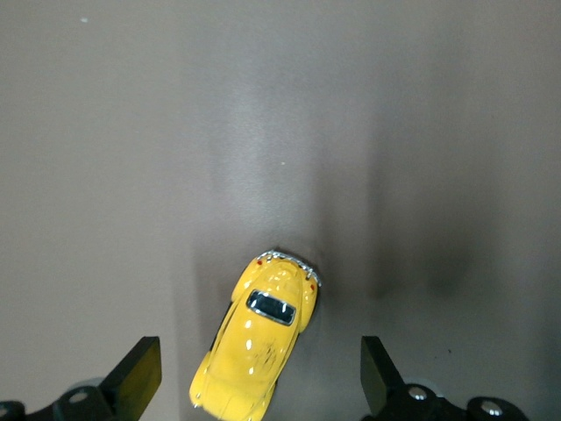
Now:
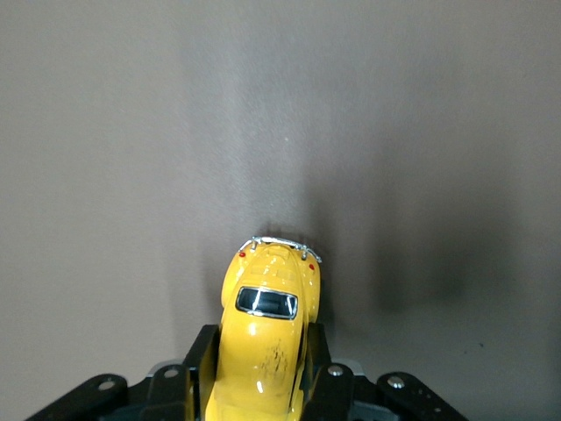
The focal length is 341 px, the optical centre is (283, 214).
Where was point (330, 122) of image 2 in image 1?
[331, 139]
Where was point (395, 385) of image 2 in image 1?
on the gripper
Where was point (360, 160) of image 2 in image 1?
[357, 173]
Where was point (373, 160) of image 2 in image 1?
[369, 174]
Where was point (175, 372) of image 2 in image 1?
on the gripper
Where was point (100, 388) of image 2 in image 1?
on the gripper
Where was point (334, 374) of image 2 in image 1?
on the gripper
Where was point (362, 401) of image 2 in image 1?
on the gripper
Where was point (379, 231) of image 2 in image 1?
[372, 237]
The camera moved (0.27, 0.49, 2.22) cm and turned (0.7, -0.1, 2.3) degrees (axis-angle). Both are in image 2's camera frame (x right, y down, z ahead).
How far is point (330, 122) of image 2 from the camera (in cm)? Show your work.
Match in image 1: (331, 139)
Lens distortion: small
With the camera's turn undone = (331, 139) rotated by (-0.7, 0.1, -2.3) degrees = (329, 141)
Disparity in y = 141 - 122 = 19 px
Pixels from centre = 141 - 214 = -73 px
Depth = (focal length * move down - pixels from centre * move ahead) / disparity = (341 * 0.49 - (-73) * 2.22) / 19 = (167.09 - (-162.06)) / 19 = 329.15 / 19 = 17.3 cm
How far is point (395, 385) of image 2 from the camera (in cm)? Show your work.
Match in image 1: it moves with the camera, so can't triangulate
Estimated depth ≈ 10.5 cm
